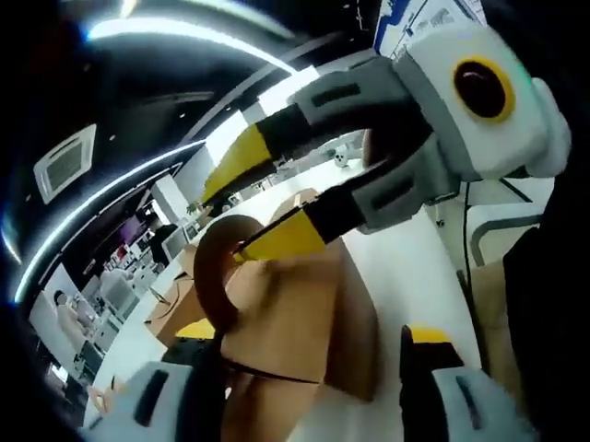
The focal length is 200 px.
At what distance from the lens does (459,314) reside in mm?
113

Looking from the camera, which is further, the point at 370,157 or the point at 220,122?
the point at 220,122

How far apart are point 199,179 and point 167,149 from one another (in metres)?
1.587

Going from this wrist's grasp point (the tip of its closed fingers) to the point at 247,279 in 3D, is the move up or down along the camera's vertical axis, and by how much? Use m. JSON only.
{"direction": "up", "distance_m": 0.023}

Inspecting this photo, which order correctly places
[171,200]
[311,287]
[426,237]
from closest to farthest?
1. [311,287]
2. [426,237]
3. [171,200]

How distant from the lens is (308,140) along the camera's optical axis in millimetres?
80

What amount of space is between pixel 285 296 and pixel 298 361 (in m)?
0.035

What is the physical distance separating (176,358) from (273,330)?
4.7 centimetres

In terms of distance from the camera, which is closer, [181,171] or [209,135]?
[209,135]

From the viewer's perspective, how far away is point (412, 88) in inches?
2.56

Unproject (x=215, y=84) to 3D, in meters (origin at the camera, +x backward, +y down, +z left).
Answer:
(-2.412, -2.800, 1.722)

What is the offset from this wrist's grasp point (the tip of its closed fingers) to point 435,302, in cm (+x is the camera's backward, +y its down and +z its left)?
(-1.2, 0.8, -11.4)

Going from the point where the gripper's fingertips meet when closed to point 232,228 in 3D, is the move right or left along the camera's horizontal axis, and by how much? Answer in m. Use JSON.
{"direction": "left", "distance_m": 0.038}

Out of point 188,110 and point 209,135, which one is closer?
point 188,110

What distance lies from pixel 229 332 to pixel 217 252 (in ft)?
0.135

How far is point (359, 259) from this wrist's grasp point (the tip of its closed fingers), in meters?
0.132

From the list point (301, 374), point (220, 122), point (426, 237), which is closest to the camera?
point (301, 374)

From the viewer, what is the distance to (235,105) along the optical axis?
143.19 inches

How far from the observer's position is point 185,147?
3.857m

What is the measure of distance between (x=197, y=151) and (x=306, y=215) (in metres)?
5.982

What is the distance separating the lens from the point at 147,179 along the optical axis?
12.318ft

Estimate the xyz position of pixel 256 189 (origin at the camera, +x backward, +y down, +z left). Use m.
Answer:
(-4.283, -1.092, 1.207)

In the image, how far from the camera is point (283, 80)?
335.2 centimetres

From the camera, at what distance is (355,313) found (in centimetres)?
10.5

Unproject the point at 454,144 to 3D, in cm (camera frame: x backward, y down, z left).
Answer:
(-6.5, -4.4, -6.9)

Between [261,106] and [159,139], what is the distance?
248.7 cm

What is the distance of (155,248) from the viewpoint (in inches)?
65.24
